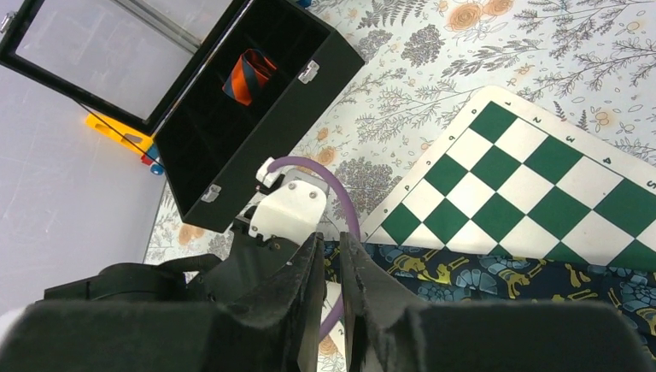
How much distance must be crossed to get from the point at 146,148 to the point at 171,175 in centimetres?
23.7

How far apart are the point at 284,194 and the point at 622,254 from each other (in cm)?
28.2

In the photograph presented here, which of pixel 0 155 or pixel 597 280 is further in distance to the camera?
pixel 0 155

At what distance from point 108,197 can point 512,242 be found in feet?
2.491

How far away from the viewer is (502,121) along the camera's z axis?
388 mm

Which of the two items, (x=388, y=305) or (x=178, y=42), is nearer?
(x=388, y=305)

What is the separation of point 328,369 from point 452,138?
0.297m

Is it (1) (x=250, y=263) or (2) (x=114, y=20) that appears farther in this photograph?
(2) (x=114, y=20)

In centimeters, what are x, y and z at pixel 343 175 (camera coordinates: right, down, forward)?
(2.1, -1.3, 49.4)

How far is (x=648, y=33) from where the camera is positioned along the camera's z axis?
334mm

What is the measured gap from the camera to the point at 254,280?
229 millimetres

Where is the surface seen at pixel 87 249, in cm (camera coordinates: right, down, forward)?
(-47.7, 12.6, 73.1)

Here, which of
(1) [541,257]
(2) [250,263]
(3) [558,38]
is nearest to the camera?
(2) [250,263]

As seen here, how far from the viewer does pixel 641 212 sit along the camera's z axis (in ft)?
0.962

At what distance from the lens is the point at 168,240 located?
0.698 metres

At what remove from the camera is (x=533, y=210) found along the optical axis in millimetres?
342

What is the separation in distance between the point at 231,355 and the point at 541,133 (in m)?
0.394

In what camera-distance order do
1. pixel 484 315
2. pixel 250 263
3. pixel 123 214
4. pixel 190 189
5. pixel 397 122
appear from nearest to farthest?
pixel 484 315, pixel 250 263, pixel 397 122, pixel 190 189, pixel 123 214

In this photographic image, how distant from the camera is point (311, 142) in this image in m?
0.552

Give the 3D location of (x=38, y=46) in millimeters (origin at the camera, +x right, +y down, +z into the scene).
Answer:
(-439, -211, 567)

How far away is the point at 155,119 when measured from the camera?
69.4cm

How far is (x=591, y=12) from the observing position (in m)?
0.371

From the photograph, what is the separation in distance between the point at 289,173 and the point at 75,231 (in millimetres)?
604
